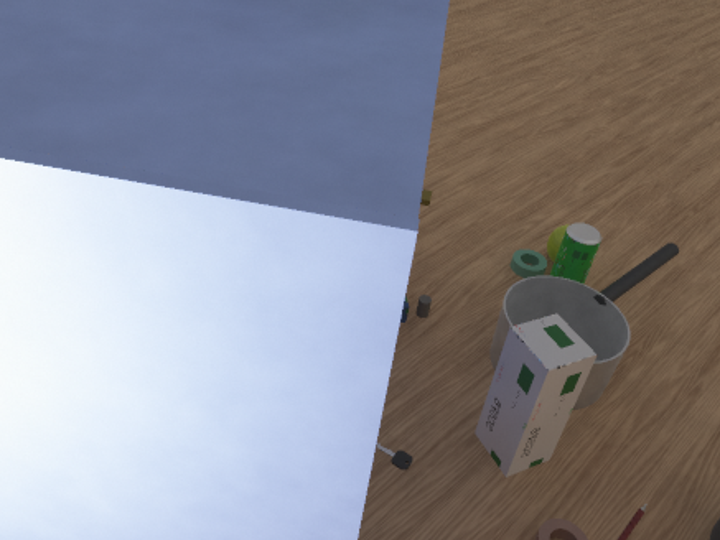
The distance from the camera to the spot at pixel (406, 535) is seventy-six centimetres.
Going straight from the spot at pixel (597, 371) to the spot at pixel (524, 270) covers twenty-eight centimetres.
The z-distance from the camera to the spot at pixel (597, 371) is eighty-seven centimetres.
Out of the spot at pixel (524, 270) and the spot at pixel (653, 514), the one further from the camera is the spot at pixel (524, 270).
Between the spot at pixel (447, 175) and the spot at pixel (676, 410), the nearer to the camera turns out to be the spot at pixel (676, 410).
From where the picture was taken, the spot at pixel (710, 181) is about one hundred forty-six centimetres away.
The spot at pixel (710, 181) and the spot at pixel (653, 514) are ninety centimetres apart.
